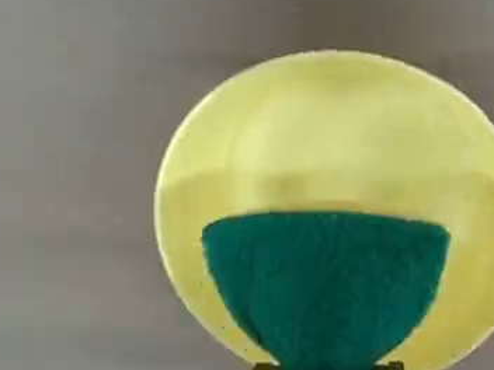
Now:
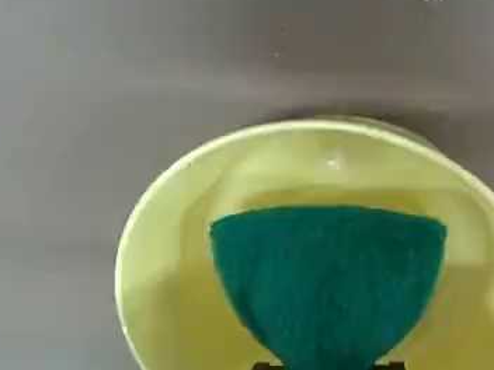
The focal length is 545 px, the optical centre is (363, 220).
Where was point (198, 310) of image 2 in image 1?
hidden
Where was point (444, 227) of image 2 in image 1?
moved
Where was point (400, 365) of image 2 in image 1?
on the gripper
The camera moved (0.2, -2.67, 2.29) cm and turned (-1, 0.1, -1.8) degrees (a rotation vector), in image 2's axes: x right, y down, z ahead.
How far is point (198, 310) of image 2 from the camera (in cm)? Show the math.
Match in image 1: hidden, so can't triangulate
Depth ≈ 17.5 cm
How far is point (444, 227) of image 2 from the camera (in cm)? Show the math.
Match in image 1: it moved, so can't triangulate
Depth ≈ 13.8 cm
